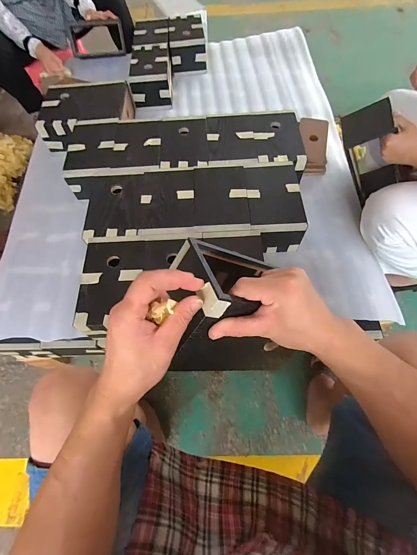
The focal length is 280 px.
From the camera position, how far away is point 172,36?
1129 millimetres

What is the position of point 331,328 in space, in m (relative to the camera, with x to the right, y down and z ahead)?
(0.132, 0.055, 0.300)

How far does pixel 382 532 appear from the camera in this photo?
1.063 feet

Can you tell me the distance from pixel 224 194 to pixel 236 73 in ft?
2.654

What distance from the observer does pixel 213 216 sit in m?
0.689

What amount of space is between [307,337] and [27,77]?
5.739ft

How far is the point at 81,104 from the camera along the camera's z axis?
37.00 inches

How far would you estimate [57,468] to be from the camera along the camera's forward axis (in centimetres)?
28.5

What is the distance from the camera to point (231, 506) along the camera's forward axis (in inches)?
16.95

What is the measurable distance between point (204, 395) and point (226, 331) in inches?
24.25

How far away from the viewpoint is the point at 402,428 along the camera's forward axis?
0.292 meters

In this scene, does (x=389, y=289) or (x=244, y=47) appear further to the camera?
(x=244, y=47)

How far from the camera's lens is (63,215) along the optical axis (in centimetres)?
81.4

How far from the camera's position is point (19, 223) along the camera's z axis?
82.7 centimetres

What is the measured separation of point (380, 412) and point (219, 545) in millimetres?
293

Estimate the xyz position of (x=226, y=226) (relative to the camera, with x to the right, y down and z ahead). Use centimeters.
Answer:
(4.3, -12.2, 67.2)

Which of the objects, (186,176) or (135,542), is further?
(186,176)

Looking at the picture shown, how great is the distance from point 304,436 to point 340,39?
2.338 m

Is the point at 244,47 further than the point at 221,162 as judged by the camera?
Yes

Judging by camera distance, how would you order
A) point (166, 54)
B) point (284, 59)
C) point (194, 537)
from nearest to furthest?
1. point (194, 537)
2. point (166, 54)
3. point (284, 59)

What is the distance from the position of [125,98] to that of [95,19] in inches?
24.03

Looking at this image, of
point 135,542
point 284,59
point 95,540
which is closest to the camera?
point 95,540

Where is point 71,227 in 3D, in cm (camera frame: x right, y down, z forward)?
(-39.1, -14.2, 79.5)
